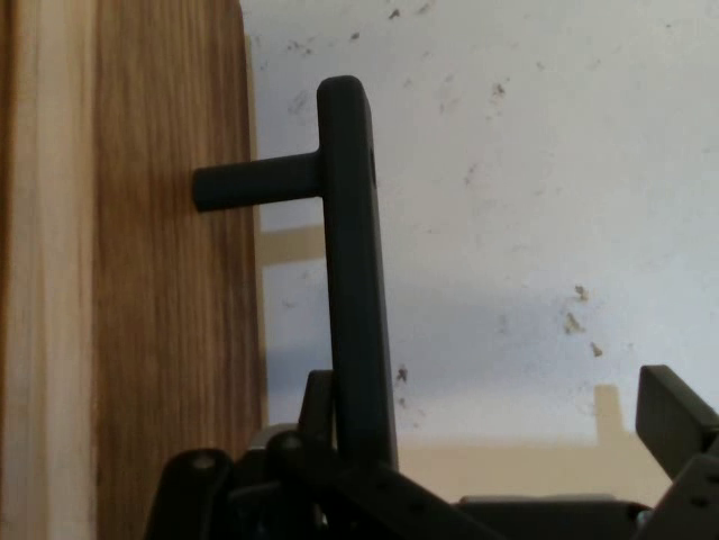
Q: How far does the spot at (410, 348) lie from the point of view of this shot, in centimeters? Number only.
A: 27.1
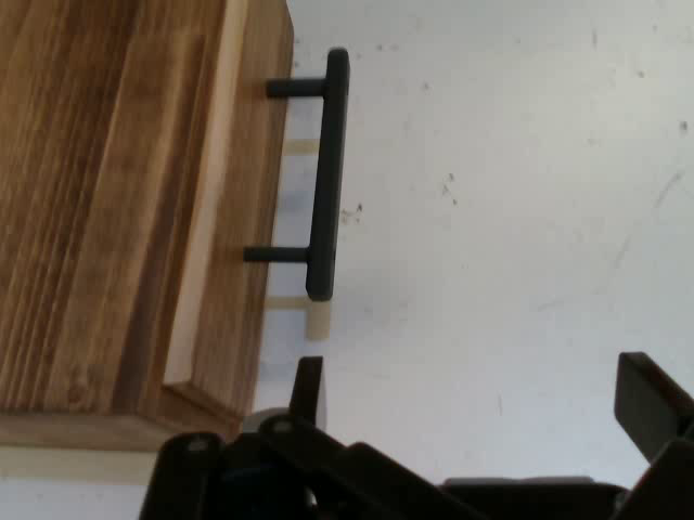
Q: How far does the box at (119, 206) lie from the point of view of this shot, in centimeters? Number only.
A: 33.8
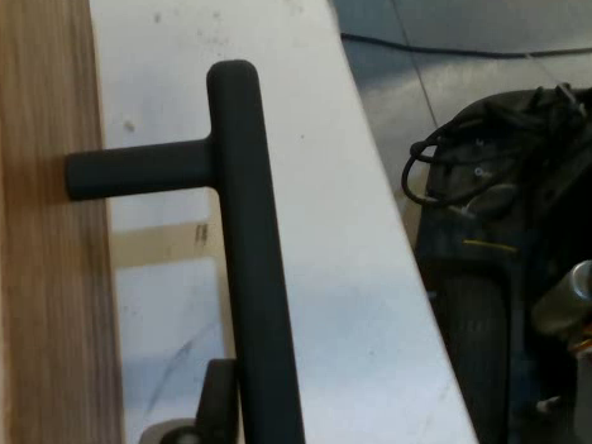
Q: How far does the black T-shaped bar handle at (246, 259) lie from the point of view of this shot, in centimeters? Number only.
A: 17.9
